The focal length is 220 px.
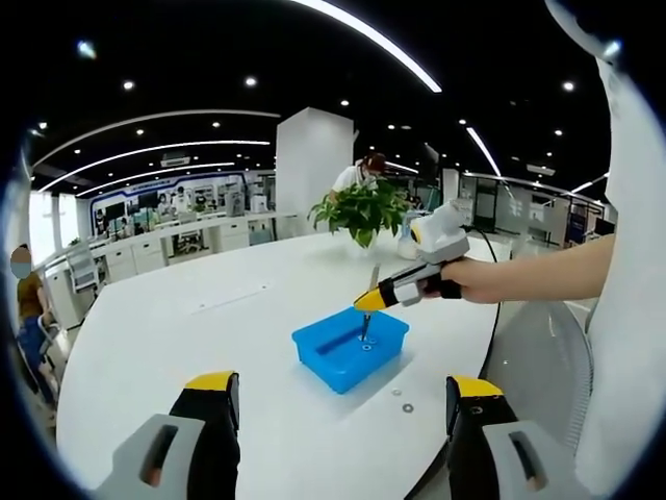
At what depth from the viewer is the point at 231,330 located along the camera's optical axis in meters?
0.414

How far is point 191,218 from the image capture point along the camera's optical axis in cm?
370.2

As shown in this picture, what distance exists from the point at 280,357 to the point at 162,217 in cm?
577.7

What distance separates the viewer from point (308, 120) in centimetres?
265.7

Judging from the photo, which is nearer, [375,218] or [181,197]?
[375,218]

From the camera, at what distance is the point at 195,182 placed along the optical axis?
4449 mm

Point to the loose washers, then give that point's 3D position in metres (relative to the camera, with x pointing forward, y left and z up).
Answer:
(408, 407), at (0.254, -0.086, -0.191)

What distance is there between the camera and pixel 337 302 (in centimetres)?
55.7

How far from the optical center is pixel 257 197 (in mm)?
3327

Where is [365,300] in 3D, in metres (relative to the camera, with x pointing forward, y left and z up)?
(0.310, -0.028, -0.043)

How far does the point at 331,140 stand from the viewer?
9.858ft

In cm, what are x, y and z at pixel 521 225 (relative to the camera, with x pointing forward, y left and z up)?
(436.0, -463.4, 118.9)

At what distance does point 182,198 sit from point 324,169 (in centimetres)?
393.1

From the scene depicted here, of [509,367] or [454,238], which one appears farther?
[509,367]

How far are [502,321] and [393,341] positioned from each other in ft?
1.075

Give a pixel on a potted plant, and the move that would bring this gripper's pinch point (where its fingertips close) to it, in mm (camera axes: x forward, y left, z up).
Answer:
(363,211), offset (659, -59, 270)

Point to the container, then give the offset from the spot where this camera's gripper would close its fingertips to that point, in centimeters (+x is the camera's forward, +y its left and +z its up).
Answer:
[349, 349], offset (26.3, -0.1, -8.3)

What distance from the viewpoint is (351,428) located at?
0.227m

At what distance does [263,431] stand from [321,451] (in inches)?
3.05

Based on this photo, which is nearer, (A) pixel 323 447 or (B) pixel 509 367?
(A) pixel 323 447
